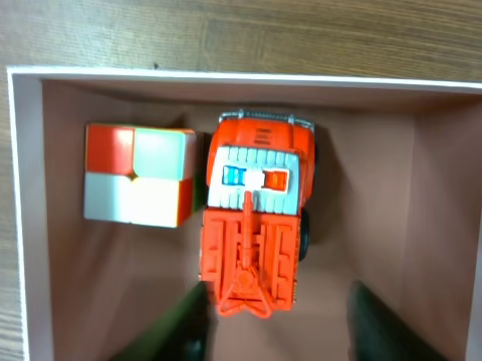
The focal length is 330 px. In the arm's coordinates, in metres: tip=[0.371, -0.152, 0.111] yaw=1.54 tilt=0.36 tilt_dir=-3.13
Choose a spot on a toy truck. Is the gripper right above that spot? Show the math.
Toy truck: at (255, 232)
Spot straight below the gripper: (283, 249)
Gap right in the picture: about -0.011 m
Gap up in the picture: about 0.008 m
Picture right, in the arm's axes = (cos(yaw), sin(yaw)) = (cos(1.54), sin(1.54)) = (0.031, 1.000)
Picture up, in the arm's axes = (-sin(yaw), cos(yaw)) = (-1.000, 0.031)
Move = gap right * picture right + gap up * picture up = -0.011 * (0.031, 1.000) + 0.008 * (-1.000, 0.031) = (-0.008, -0.011) m
New position = tip + move = (0.371, -0.152) + (-0.008, -0.011) = (0.363, -0.163) m
Length of the move = sqrt((-0.008)^2 + (-0.011)^2) = 0.014 m
Lined up (within 0.02 m)? 0.014 < 0.02, so yes
